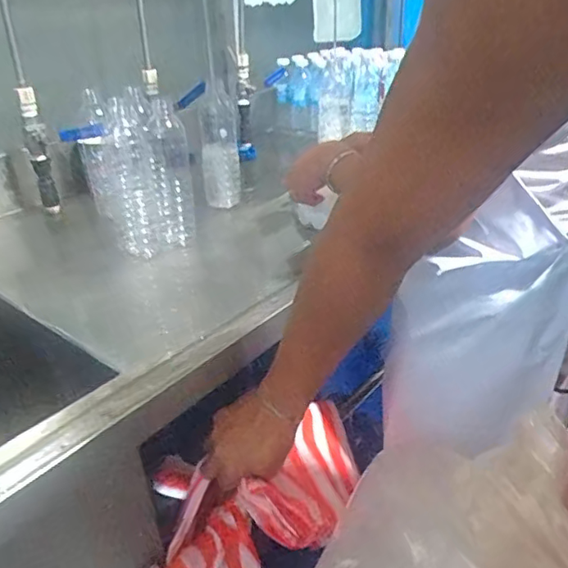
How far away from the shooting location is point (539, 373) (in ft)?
2.255

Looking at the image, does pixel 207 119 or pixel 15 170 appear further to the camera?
pixel 15 170

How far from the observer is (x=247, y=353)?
24.86 inches

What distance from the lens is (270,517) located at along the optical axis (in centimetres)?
62.0

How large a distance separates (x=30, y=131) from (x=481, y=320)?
0.828 meters

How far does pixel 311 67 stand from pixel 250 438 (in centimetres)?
119.7

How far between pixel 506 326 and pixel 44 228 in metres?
0.785

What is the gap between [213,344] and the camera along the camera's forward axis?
24.05 inches

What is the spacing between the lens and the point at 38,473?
460mm

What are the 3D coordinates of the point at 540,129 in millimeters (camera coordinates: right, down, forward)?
(145, -87, 314)

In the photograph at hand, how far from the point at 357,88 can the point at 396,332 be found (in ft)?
2.308

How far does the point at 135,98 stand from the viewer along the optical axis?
889 mm

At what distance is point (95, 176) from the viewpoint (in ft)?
3.527

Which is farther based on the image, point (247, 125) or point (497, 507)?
point (247, 125)

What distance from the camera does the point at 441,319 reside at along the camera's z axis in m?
0.699

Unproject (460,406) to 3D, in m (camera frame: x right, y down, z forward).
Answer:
(0.230, 0.159, 0.720)

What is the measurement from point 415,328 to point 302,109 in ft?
3.179

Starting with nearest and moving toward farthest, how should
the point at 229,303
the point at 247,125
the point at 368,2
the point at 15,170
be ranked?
1. the point at 229,303
2. the point at 15,170
3. the point at 247,125
4. the point at 368,2

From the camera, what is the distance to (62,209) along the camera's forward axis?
104.8cm

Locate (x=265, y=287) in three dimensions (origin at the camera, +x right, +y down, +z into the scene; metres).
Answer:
(-0.025, 0.004, 0.732)

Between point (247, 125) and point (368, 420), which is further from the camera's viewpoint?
point (247, 125)

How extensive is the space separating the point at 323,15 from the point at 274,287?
4.744 feet

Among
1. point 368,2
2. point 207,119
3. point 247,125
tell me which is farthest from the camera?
point 368,2
